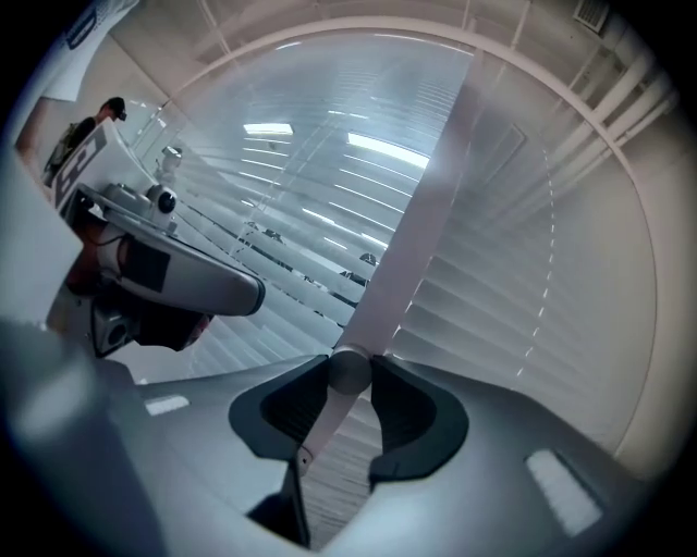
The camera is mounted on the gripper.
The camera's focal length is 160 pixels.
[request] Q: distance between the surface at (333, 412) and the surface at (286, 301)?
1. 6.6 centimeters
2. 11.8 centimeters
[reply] 2
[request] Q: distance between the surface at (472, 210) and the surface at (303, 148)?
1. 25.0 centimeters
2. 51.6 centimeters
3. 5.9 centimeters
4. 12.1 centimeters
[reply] 1
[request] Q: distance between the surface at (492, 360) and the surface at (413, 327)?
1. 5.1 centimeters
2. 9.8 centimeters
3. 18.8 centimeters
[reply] 2
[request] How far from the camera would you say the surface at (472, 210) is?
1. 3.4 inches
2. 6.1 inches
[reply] 2
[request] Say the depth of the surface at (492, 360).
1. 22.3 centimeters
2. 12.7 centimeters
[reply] 2
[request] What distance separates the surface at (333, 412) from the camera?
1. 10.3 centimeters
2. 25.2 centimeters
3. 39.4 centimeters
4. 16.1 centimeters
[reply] 1
